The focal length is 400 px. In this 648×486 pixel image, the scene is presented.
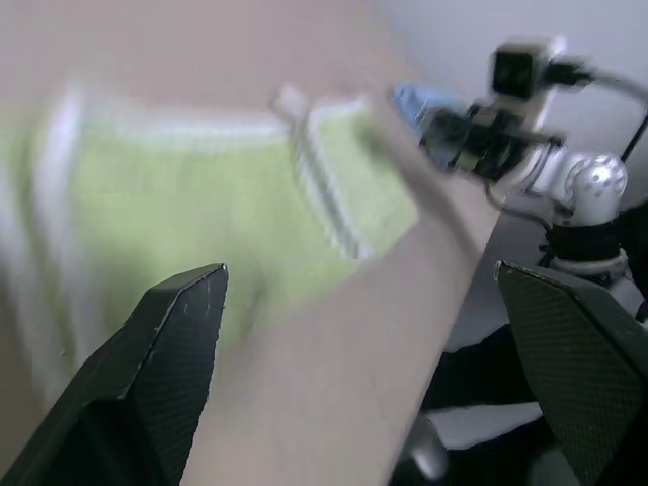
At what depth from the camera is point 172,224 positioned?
18.3 cm

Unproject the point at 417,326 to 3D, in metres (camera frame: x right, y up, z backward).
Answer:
(0.073, -0.064, -0.313)

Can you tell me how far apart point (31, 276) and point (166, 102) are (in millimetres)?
127

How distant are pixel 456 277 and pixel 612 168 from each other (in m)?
0.17

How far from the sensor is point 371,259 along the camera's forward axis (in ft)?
1.00

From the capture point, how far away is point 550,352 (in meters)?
0.08

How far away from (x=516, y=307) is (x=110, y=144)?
6.98 inches

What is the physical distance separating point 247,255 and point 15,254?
0.10 metres

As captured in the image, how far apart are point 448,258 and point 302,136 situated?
21.6cm

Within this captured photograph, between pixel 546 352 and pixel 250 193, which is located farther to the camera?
pixel 250 193

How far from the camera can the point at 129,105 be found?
0.654 ft

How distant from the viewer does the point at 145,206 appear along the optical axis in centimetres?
17.7

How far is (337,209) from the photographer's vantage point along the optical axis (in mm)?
296

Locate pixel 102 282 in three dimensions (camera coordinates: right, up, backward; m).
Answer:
(-0.082, -0.014, -0.146)

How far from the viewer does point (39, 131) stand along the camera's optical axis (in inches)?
6.27

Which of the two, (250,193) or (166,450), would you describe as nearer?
(166,450)

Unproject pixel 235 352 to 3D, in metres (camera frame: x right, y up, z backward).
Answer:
(-0.039, -0.048, -0.176)

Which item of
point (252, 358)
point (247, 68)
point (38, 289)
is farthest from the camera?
point (247, 68)

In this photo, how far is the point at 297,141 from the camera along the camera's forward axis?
30.0cm

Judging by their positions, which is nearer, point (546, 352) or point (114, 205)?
point (546, 352)

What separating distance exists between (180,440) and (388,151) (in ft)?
1.32

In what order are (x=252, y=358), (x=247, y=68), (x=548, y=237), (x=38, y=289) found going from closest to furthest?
1. (x=38, y=289)
2. (x=252, y=358)
3. (x=247, y=68)
4. (x=548, y=237)

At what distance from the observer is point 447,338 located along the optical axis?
13.52 inches
